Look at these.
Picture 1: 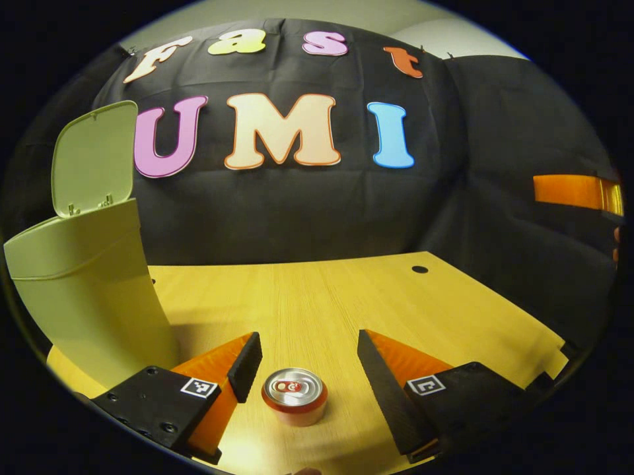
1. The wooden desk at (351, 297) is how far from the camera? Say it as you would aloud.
Eighteen inches.
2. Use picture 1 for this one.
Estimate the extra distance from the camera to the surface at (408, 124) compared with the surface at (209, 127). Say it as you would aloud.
Four inches.
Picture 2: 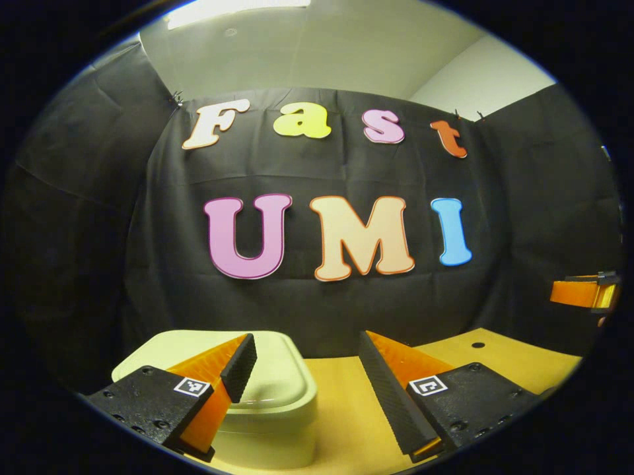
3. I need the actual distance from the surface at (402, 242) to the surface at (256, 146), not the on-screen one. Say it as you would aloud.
Twenty-five inches.
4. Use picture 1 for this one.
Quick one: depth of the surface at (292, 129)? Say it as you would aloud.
Twenty-two inches.
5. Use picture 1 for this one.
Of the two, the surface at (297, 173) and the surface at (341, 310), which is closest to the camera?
The surface at (341, 310).
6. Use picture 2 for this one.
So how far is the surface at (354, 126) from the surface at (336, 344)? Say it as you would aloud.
Thirty-seven inches.
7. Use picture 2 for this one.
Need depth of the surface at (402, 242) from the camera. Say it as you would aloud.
Twenty-six inches.
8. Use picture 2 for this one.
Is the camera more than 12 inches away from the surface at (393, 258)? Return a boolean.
True
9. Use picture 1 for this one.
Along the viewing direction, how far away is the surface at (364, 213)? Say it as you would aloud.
Twenty-six inches.
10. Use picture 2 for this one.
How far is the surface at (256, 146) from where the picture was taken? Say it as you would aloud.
Twenty-seven inches.
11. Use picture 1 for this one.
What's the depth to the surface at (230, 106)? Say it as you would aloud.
Nineteen inches.
